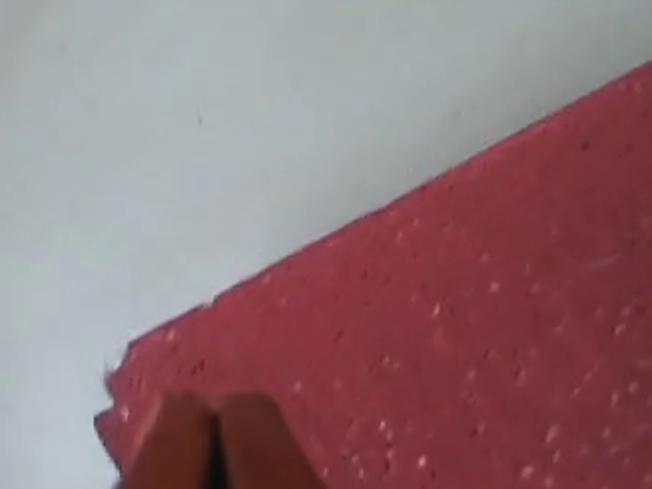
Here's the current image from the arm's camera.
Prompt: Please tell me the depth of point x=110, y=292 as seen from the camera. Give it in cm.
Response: around 38.6 centimetres

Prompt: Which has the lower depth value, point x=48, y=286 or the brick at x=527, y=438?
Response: the brick at x=527, y=438

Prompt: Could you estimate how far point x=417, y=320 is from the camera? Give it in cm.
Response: around 24.9 centimetres

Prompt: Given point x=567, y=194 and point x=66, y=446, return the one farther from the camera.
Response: point x=66, y=446

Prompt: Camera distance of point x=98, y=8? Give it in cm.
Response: around 38.7 centimetres

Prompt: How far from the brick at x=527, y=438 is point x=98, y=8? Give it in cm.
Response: around 24.4 centimetres

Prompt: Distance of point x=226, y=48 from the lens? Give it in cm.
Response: around 37.3 centimetres

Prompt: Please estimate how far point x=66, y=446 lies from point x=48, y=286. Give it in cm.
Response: around 6.5 centimetres

